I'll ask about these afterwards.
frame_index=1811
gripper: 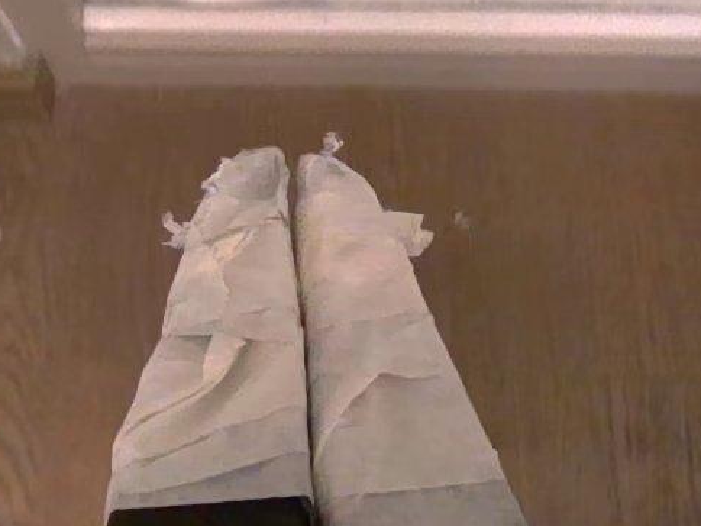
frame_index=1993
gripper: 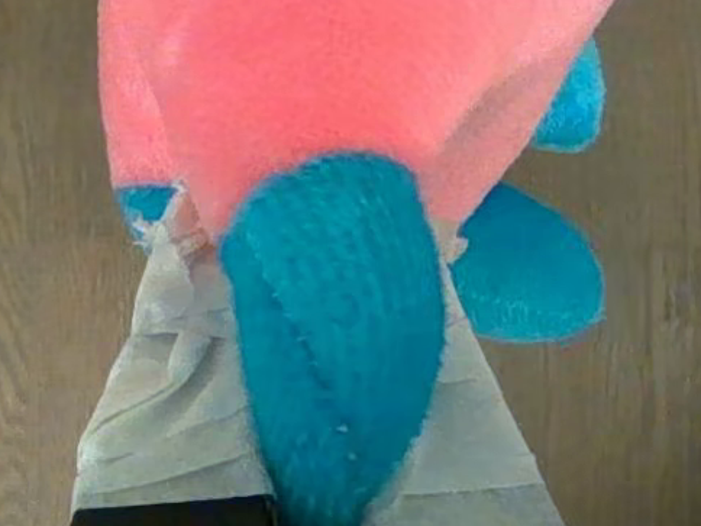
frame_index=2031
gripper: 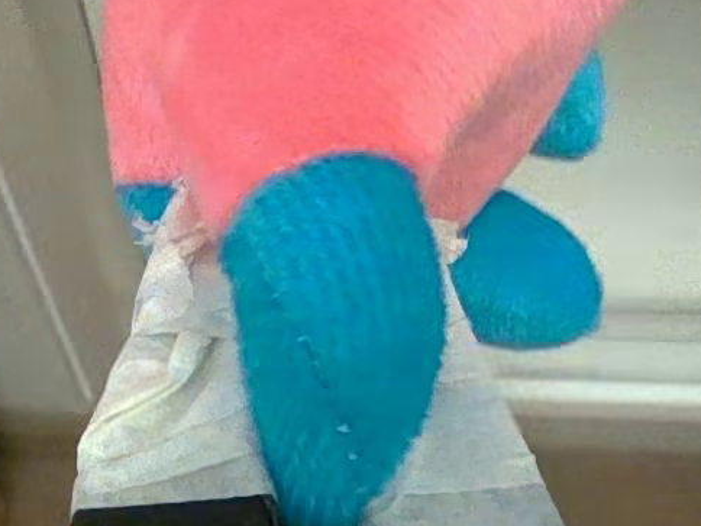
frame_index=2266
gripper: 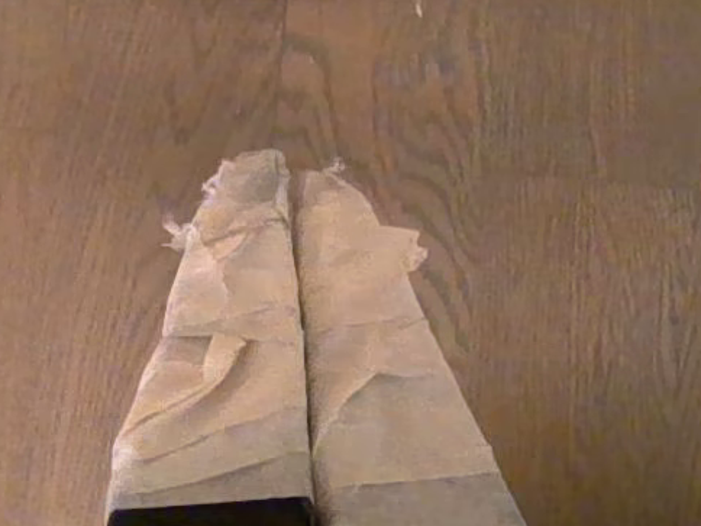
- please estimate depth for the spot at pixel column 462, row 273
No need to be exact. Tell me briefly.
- Close to 60 centimetres.
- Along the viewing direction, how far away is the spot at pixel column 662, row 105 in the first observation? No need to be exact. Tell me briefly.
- About 76 centimetres from the camera.
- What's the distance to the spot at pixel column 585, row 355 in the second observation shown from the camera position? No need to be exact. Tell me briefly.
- That's 63 centimetres.
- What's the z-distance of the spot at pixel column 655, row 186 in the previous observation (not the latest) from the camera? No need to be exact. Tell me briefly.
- Roughly 94 centimetres.
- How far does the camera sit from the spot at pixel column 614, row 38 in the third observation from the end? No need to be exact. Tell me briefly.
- Roughly 64 centimetres.
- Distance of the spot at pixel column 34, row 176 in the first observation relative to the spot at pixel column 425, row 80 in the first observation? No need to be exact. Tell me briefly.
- roughly 31 centimetres
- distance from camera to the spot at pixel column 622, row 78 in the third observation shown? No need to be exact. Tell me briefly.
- Its depth is about 101 centimetres.
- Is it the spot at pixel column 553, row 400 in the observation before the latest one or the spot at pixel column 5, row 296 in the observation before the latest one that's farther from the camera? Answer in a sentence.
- It would be the spot at pixel column 553, row 400 in the observation before the latest one.
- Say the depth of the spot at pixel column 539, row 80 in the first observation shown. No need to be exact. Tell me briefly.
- I'd estimate 75 centimetres.
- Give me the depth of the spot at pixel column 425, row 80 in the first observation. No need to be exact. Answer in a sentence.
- The spot at pixel column 425, row 80 in the first observation sits about 74 centimetres away.
